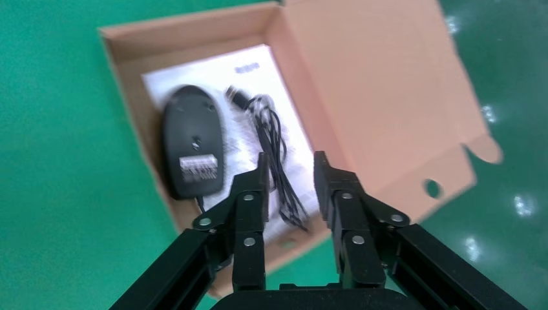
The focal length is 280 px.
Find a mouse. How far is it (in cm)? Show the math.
Position in the image: (190, 119)
Opposite edges: (186, 85), (199, 196)
Size in pixels = sqrt((199 - 186)**2 + (196 - 85)**2) = 112 px
True size ~ 11.4 cm
Distance from the camera = focal length * true size / size in pixels = 280 * 11.4 / 112 = 28.5 cm
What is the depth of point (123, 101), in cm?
27.4
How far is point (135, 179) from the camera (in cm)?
27.0
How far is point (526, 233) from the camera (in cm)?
53.9
